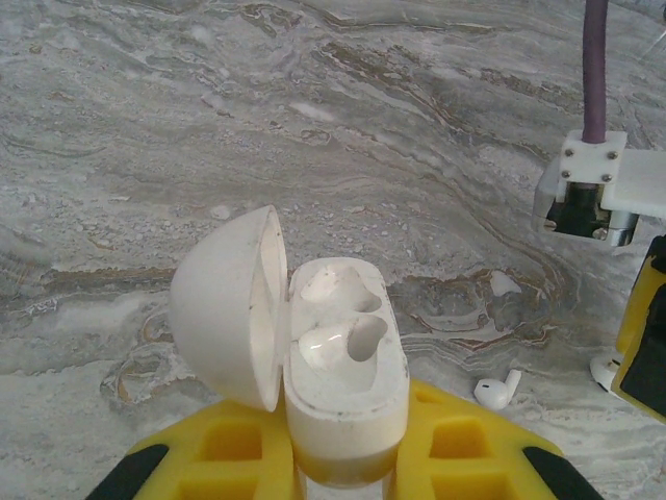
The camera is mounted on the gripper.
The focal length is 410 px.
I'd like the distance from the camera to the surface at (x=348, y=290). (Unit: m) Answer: 0.086m
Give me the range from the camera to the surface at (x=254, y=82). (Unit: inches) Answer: 11.9in
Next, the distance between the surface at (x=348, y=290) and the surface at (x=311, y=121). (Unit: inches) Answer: 9.2in
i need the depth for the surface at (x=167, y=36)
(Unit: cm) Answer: 30.5cm
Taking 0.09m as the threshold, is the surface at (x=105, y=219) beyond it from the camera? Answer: Yes
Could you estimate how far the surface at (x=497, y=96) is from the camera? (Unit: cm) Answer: 37.9cm
